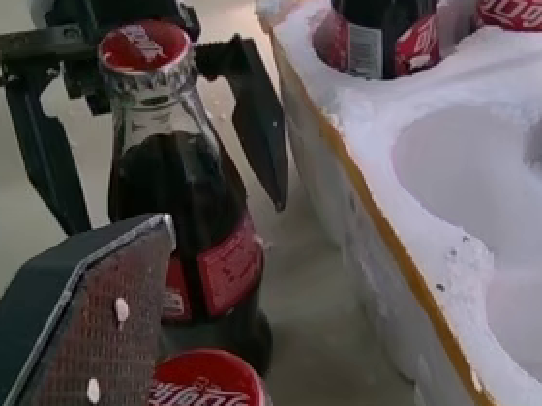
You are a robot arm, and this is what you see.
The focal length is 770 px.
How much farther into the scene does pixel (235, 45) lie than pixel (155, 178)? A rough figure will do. 82 mm
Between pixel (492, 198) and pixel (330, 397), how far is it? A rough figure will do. 113 mm
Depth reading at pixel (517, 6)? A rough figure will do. 350 mm
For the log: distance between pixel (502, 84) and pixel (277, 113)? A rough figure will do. 100 mm
